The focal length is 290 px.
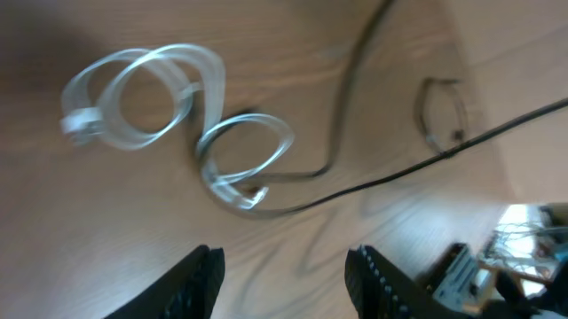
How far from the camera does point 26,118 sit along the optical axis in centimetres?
24.2

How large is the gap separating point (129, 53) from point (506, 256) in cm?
312.8

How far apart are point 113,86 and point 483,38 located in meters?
0.847

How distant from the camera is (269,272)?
343 millimetres

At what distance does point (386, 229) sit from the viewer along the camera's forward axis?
47.2 centimetres

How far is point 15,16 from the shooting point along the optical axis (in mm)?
250

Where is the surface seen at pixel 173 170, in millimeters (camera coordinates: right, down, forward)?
(-118, 11, 302)

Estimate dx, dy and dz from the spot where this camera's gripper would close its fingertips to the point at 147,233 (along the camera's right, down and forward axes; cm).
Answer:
(-13.4, 3.8, 18.3)

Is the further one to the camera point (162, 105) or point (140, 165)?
point (162, 105)

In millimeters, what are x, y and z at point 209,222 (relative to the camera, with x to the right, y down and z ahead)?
(-83, 68, 314)

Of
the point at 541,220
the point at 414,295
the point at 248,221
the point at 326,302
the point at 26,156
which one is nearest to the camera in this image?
the point at 414,295

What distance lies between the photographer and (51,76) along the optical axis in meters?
0.257

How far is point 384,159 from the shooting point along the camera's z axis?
500 mm

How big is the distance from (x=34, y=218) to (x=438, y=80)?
0.743 m

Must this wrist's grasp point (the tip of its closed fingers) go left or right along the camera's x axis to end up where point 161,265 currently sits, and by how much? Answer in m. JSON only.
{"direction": "left", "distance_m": 0.121}

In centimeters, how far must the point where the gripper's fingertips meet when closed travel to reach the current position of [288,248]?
28.0

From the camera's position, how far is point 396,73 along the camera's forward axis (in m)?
0.568

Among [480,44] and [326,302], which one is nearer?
[326,302]

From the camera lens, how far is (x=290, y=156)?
0.390 metres

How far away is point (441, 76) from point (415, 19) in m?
0.143

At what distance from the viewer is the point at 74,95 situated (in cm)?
26.4

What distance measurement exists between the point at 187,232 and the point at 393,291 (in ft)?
0.881

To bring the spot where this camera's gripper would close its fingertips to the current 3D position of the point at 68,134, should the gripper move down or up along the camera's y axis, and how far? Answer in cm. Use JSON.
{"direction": "up", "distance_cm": 5.7}

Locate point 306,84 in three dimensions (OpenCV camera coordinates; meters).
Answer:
(0.030, -0.112, 0.428)

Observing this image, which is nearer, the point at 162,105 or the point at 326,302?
the point at 162,105

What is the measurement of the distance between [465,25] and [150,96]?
2.674ft

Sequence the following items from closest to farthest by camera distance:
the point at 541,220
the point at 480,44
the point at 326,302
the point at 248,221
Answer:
1. the point at 248,221
2. the point at 326,302
3. the point at 480,44
4. the point at 541,220
